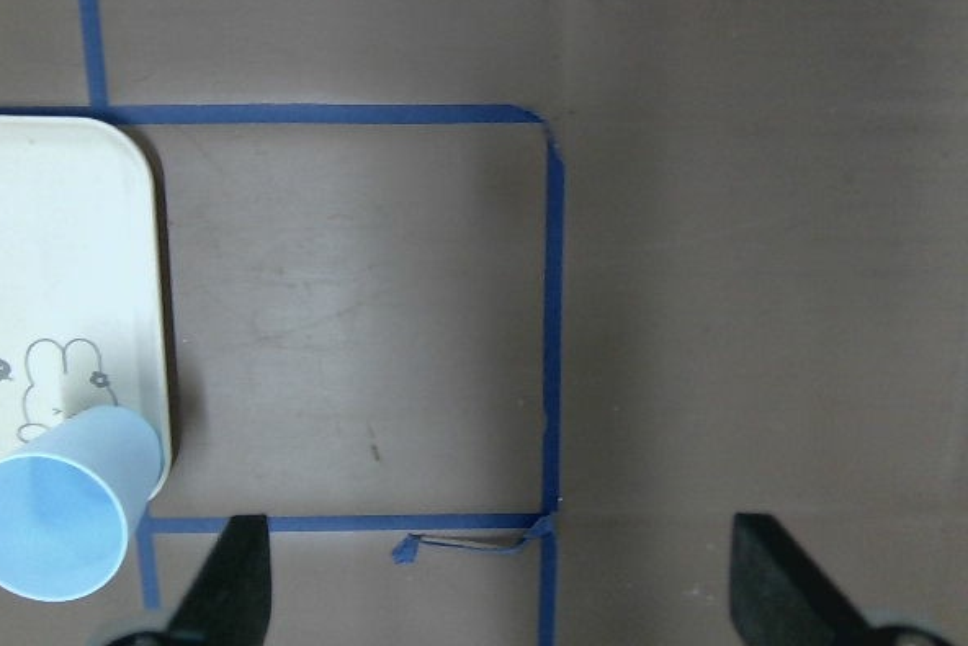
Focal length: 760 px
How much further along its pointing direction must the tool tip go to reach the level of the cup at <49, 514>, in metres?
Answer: 0.232 metres
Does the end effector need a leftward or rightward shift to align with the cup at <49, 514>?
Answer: left
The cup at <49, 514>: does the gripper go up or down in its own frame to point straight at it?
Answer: down
